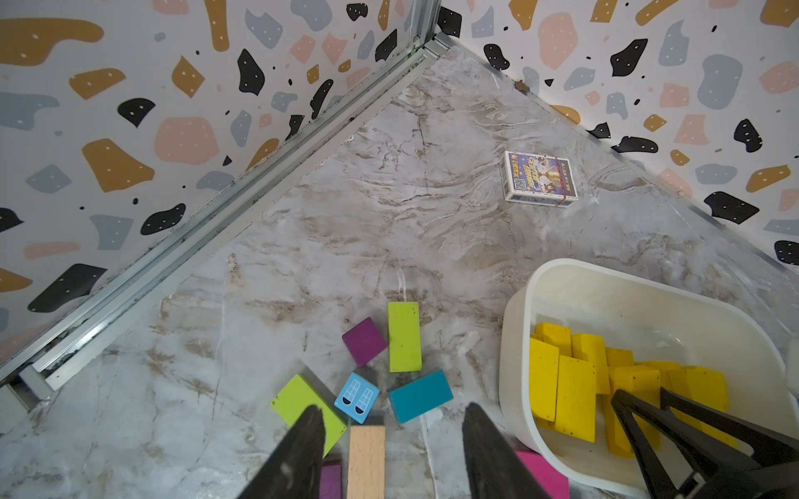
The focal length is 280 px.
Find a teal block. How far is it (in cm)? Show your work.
Position in the image: (414, 399)
Edges: (394, 408), (448, 384)
Span in pixels = √((448 - 394)² + (408 - 384)²) = 59 px
Real span ≈ 4.9 cm
Distance = focal length × real span / span in pixels = 280 × 4.9 / 59 = 23.3 cm
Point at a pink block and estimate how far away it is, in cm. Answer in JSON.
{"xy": [553, 482], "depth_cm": 23.4}
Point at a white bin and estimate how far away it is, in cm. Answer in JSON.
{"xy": [653, 319], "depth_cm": 29.2}
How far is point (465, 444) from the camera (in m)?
0.090
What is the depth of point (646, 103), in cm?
37.0
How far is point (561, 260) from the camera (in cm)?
25.0
